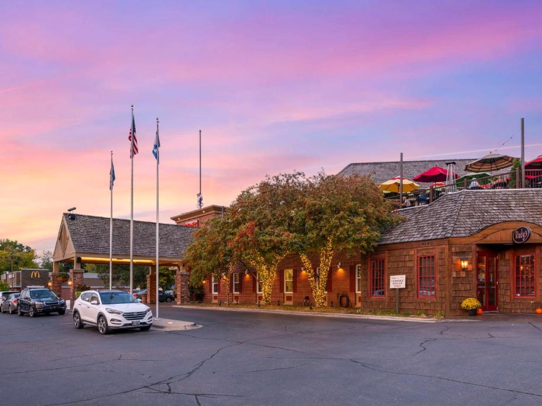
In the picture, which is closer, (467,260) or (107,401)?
(107,401)

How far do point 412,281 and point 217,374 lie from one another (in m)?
15.9

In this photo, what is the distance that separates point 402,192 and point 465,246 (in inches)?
320

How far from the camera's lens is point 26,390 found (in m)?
9.86

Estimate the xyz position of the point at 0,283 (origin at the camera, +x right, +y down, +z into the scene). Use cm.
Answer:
(-3846, 1144, 7415)

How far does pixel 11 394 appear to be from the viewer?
9.58 meters

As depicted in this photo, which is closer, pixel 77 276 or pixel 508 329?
pixel 508 329

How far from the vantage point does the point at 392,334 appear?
1697cm

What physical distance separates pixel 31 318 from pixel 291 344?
66.1 feet

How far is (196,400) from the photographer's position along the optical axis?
8.74 m

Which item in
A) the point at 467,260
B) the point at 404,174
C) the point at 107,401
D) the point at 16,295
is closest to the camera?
the point at 107,401

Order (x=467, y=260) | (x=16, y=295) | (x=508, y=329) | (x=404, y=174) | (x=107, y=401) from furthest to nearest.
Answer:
(x=404, y=174) → (x=16, y=295) → (x=467, y=260) → (x=508, y=329) → (x=107, y=401)

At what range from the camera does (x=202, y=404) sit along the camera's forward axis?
27.8 ft

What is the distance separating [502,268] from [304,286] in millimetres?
14353

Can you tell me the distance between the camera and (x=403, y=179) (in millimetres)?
32622

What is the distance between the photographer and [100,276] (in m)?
79.2

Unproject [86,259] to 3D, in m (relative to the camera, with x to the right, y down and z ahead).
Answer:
(-14.42, 4.42, 40.78)

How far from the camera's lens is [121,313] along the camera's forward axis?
19.5 metres

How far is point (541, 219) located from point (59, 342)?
20.3m

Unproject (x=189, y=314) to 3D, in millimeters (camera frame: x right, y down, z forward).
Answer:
(-4647, 6344, 29811)

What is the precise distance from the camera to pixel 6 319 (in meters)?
29.4

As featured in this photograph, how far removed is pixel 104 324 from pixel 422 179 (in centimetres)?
2177
